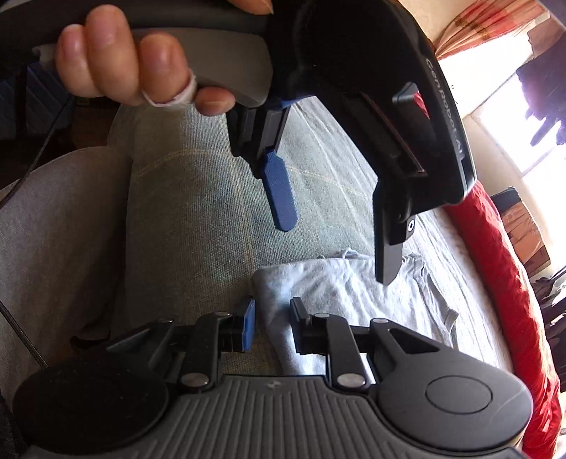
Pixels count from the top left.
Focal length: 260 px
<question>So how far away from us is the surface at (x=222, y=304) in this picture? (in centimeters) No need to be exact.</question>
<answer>14</answer>
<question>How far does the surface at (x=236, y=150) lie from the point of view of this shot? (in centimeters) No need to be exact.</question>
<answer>15</answer>
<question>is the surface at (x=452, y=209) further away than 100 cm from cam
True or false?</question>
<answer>false</answer>
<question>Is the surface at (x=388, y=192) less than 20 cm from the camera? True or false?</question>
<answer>true</answer>
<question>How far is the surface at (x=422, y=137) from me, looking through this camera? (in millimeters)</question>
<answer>80</answer>
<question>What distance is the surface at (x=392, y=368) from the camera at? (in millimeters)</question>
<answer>62</answer>
